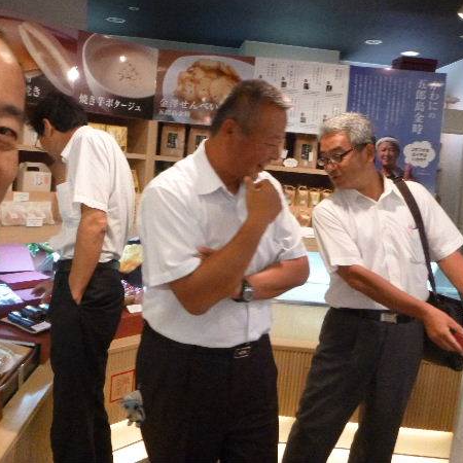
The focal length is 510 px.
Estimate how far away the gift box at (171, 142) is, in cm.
375.1
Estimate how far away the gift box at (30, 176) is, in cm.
298.0
